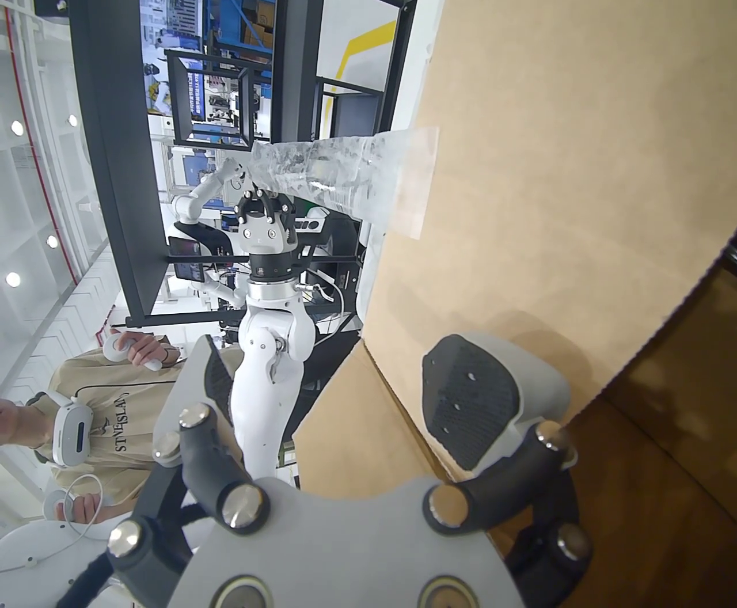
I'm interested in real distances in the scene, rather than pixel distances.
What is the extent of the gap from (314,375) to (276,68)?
0.82 metres

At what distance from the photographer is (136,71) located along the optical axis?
1.737 ft

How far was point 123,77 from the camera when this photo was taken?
0.46 m

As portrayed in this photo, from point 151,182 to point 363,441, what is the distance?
798 mm

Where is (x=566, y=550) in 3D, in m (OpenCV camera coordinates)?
(0.042, 0.051, 0.054)

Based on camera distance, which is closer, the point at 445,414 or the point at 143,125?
the point at 445,414

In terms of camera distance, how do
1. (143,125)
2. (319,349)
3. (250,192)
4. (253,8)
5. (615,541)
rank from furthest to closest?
(253,8)
(319,349)
(143,125)
(250,192)
(615,541)

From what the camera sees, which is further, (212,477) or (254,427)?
(254,427)

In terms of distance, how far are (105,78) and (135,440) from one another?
76.3cm

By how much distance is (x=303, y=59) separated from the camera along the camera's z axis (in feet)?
1.37

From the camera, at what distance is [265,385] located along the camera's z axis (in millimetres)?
366

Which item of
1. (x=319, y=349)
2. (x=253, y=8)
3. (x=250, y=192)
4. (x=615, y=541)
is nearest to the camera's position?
(x=615, y=541)

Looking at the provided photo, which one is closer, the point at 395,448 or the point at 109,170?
the point at 395,448

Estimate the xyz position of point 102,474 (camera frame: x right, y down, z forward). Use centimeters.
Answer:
(-60.5, 39.1, 59.6)

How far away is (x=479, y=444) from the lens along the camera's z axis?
0.249 ft

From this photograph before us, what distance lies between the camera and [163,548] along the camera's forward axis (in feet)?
0.19

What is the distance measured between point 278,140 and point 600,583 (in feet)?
2.67

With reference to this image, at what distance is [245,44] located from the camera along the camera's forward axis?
1979 mm

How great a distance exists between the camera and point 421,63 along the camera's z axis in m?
0.34

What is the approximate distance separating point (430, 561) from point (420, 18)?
1.691 feet

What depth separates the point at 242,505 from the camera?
5.1 cm

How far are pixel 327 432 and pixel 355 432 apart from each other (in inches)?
1.23

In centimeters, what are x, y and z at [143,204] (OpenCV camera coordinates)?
(-48.1, -21.6, 57.5)
